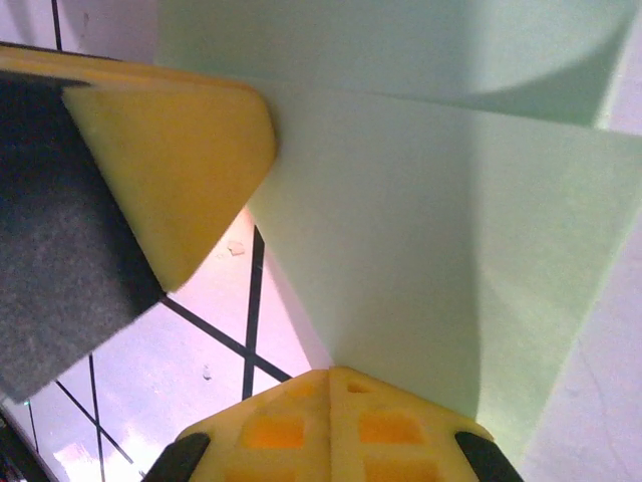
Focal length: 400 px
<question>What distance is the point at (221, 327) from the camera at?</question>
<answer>117 mm.</answer>
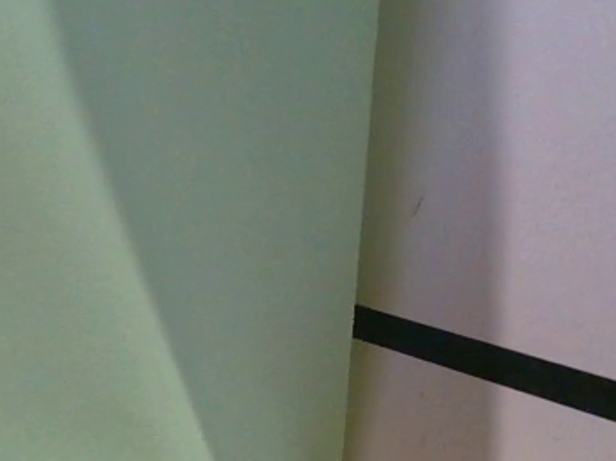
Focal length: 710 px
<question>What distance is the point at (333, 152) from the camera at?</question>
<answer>84 mm.</answer>
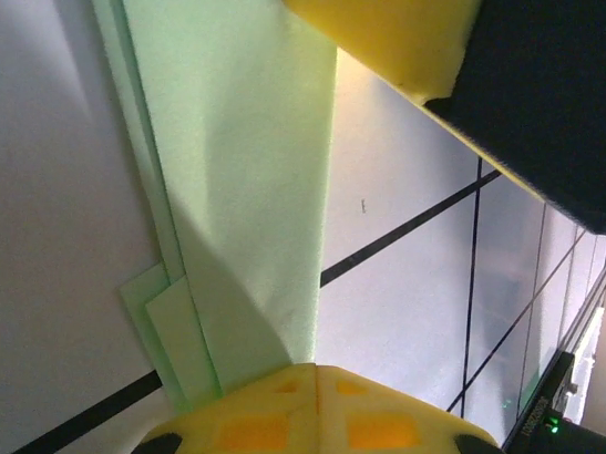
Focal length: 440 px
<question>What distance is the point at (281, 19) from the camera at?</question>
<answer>78 mm.</answer>
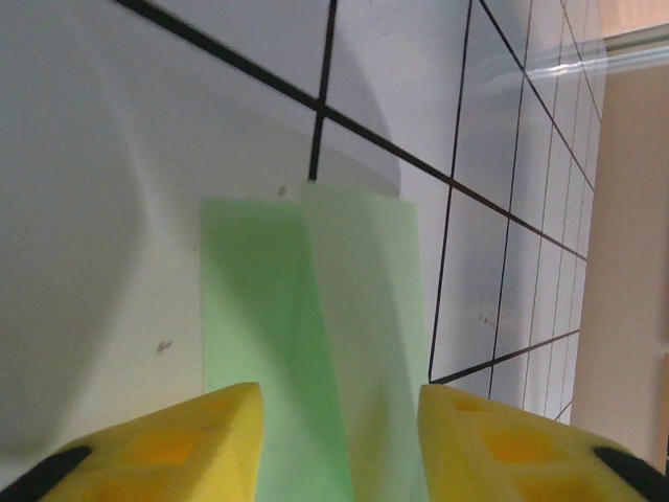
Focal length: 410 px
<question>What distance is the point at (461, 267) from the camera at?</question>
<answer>221 mm.</answer>
